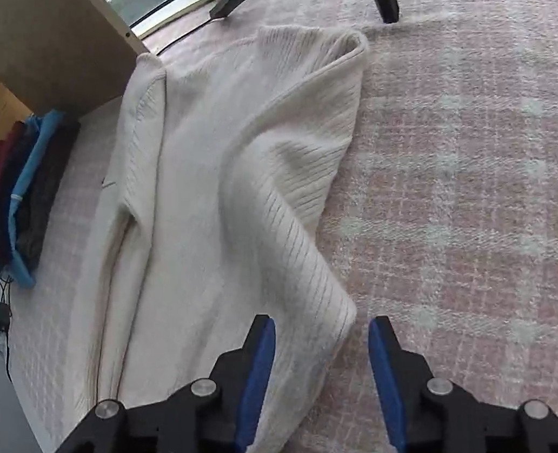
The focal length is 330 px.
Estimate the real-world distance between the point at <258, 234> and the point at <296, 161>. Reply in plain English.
About 45 millimetres.
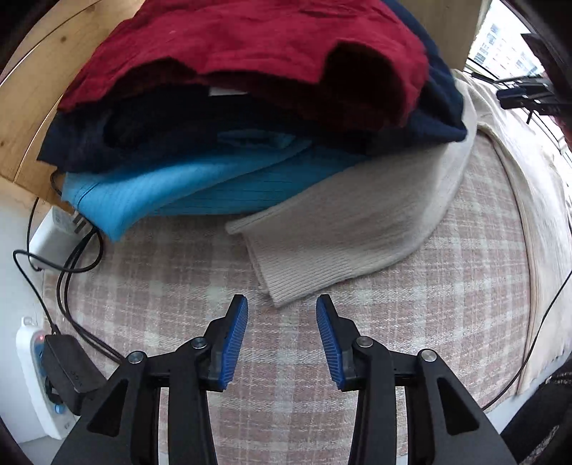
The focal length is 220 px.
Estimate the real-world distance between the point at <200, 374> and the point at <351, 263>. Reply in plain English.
About 118 millimetres.
